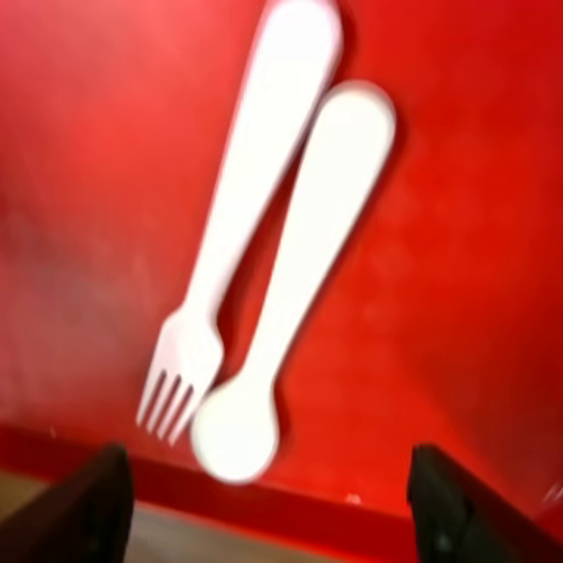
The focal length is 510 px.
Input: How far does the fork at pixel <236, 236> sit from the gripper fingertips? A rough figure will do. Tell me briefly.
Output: roughly 0.09 metres
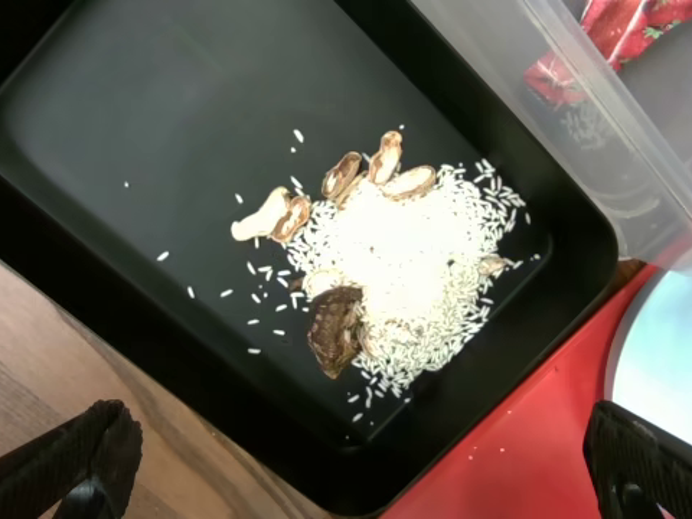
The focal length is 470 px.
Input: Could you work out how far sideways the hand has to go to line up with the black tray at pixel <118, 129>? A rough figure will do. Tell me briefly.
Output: Should be 0.11 metres to the left.
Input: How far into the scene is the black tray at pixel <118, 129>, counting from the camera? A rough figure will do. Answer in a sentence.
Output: It's 0.22 metres away.
